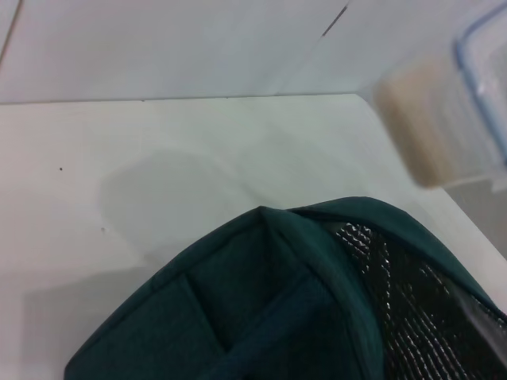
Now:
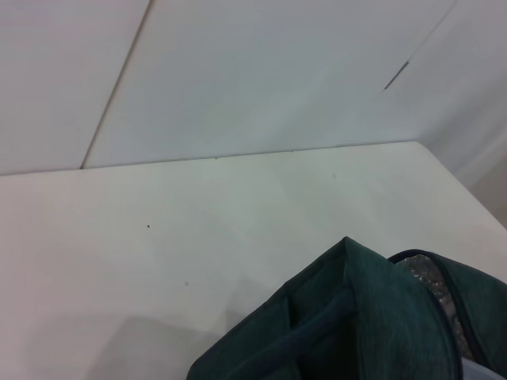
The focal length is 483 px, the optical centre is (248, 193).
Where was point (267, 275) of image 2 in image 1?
[192, 222]
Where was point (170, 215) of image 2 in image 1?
[86, 159]
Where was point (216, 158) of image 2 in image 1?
[142, 101]
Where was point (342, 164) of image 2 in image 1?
[279, 114]
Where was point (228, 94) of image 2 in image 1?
[150, 28]
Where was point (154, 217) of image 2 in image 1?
[68, 160]
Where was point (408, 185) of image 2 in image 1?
[344, 138]
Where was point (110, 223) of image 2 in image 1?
[15, 165]
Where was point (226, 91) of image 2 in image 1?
[148, 25]
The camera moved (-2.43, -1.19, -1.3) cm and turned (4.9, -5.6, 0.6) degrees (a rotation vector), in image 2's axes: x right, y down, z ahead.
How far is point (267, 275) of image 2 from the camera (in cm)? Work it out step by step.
In image 1: (192, 222)
Lens distortion: small
Corrected for the turn = (192, 222) rotated by (-4.9, 5.6, -0.6) degrees = (240, 264)
Disparity in x = 240 - 267 = -27 px
Pixels from centre = 240 - 248 = -8 px
Depth = (focal length * move right - pixels from centre * move ahead) / disparity = (483 * (-2.43) - (-8) * (-1.3)) / (-27) = (-1173.69 - 10.4) / (-27) = -1184.09 / (-27) = 43.9 cm
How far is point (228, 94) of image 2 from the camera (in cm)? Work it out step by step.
In image 1: (150, 28)
Lens distortion: small
Corrected for the turn = (150, 28) rotated by (-4.9, 5.6, -0.6) degrees = (199, 76)
Disparity in x = 199 - 228 = -29 px
Pixels from centre = 199 - 248 = -49 px
Depth = (focal length * move right - pixels from centre * move ahead) / disparity = (483 * (-2.43) - (-49) * (-1.3)) / (-29) = (-1173.69 - 63.7) / (-29) = -1237.39 / (-29) = 42.7 cm
